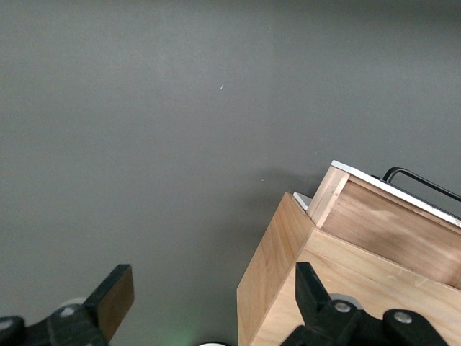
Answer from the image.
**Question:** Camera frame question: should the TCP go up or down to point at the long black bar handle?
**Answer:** up

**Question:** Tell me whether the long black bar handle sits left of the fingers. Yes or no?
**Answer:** no

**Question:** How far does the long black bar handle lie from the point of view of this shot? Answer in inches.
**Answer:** about 16.9 in

